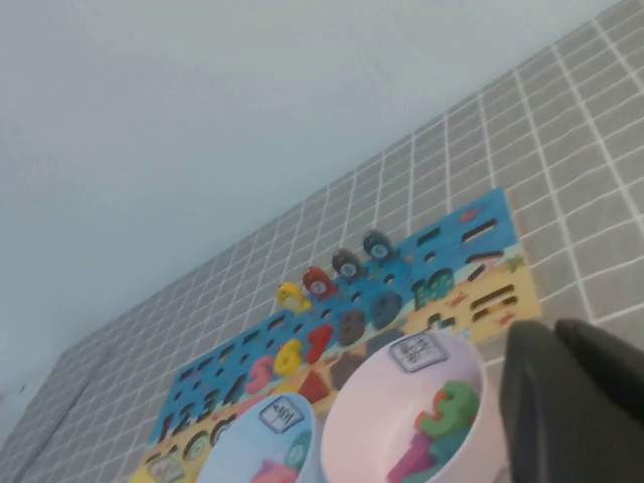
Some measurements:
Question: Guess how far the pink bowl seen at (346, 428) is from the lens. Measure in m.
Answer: Approx. 0.402 metres

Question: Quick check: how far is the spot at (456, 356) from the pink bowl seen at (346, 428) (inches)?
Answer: Approx. 3.4 inches

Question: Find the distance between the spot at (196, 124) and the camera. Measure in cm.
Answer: Approx. 82.9 centimetres

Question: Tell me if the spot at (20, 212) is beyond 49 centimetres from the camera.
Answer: Yes

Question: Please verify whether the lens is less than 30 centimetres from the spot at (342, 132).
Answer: No

